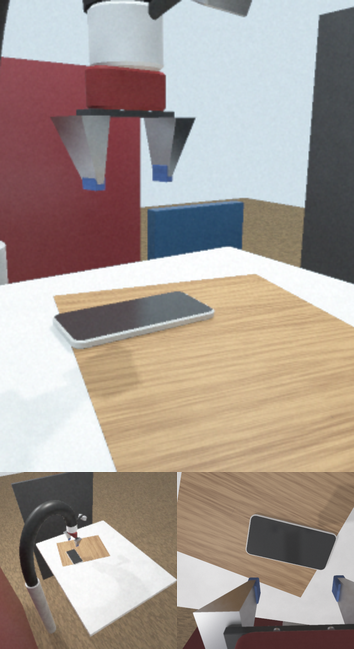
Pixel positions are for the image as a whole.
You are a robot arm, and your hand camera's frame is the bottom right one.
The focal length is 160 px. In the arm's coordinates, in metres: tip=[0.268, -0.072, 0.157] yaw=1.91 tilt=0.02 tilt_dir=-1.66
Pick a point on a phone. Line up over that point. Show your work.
Phone: at (289, 542)
Where the gripper would land: (292, 545)
Offset right in the image ≈ -0.006 m
Offset up in the image ≈ 0.005 m
Image right, in the arm's axes = (cos(yaw), sin(yaw)) = (cos(1.91), sin(1.91)) = (-0.333, 0.943)
Image up, in the arm's axes = (-sin(yaw), cos(yaw)) = (-0.943, -0.333)
Move = offset right × image right + offset up × image up = -0.006 × (-0.333, 0.943) + 0.005 × (-0.943, -0.333) = (-0.003, -0.007) m
New position = tip + move = (0.268, -0.072) + (-0.003, -0.007) = (0.265, -0.079) m
Distance to move = √((-0.003)² + (-0.007)²) = 0.008 m
Lined up before moving (within 0.02 m)? 0.008 < 0.02, so yes
